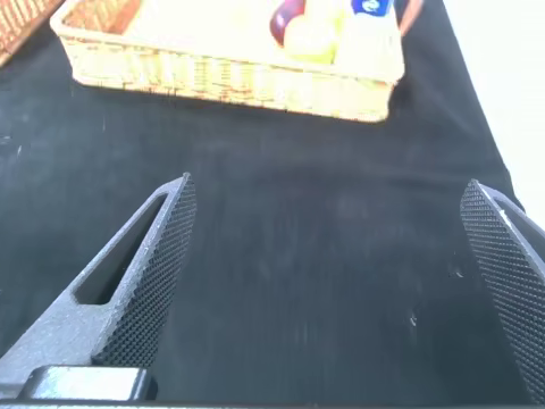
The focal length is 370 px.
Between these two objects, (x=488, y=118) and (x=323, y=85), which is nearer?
(x=323, y=85)

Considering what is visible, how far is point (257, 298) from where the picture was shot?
1.019 ft

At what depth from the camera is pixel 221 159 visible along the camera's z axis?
1.336 feet

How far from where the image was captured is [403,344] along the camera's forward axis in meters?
0.288

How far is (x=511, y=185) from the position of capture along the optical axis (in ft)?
1.320

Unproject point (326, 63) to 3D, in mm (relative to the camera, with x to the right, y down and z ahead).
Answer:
(70, -181, 469)

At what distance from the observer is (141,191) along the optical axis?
0.377 m

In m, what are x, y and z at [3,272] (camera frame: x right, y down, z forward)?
(-0.221, 0.056, 0.319)

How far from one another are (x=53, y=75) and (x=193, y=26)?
0.200 meters

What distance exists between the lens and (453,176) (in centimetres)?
40.6

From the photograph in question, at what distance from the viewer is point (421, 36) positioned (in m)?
0.594

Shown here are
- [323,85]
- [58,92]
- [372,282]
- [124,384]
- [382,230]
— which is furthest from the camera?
[58,92]

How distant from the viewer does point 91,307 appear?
3.24 inches

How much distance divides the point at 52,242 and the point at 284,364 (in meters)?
0.228

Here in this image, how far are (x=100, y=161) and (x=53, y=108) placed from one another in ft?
0.354

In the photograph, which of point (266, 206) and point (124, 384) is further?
point (266, 206)

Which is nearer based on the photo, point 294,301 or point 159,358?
point 159,358

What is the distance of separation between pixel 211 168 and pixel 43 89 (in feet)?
0.793

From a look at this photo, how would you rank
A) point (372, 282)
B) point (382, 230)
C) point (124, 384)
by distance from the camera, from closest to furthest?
1. point (124, 384)
2. point (372, 282)
3. point (382, 230)

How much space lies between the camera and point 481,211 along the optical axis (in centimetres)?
11.4

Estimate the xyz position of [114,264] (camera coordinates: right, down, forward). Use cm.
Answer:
(-3.9, 1.5, 9.4)

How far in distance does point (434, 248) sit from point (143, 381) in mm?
331

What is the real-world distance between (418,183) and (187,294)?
266 mm
